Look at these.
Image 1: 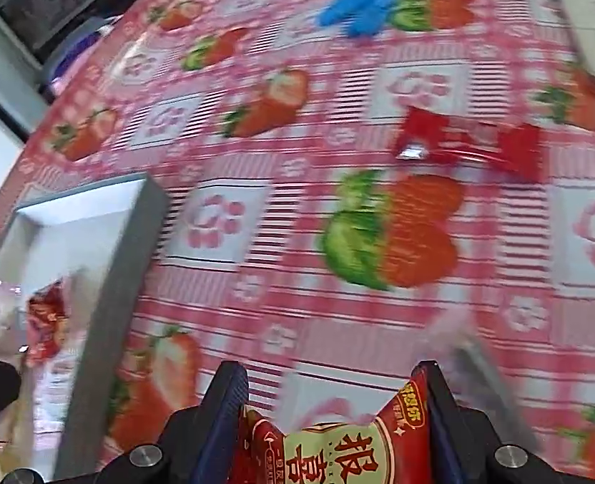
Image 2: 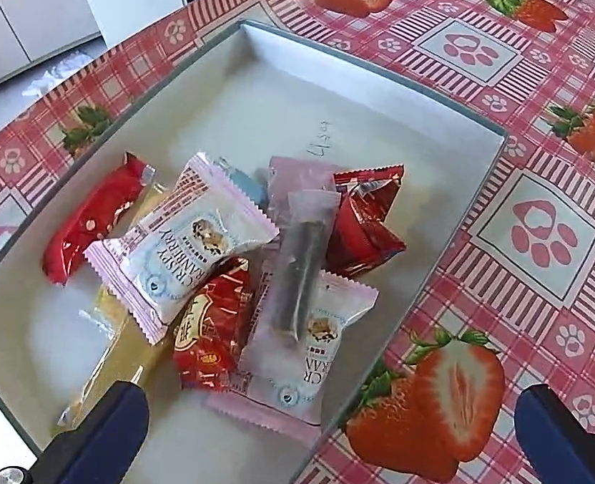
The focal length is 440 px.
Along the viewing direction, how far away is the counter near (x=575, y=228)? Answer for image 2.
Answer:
22.9 centimetres.
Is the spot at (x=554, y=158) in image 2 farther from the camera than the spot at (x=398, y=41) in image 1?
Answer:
No.
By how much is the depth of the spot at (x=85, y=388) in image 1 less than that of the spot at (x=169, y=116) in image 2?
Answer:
4.3 centimetres.
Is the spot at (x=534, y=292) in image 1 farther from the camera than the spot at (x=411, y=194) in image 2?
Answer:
No.
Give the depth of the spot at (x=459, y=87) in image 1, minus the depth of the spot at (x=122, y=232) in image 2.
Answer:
4.4 centimetres.
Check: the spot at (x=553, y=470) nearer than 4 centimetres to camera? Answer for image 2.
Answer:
No.
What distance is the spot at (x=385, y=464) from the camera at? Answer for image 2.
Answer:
18.7 centimetres.
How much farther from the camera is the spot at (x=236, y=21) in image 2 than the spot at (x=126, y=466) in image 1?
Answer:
22.2 centimetres.
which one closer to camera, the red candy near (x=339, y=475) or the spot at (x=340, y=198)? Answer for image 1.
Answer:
The red candy near (x=339, y=475).
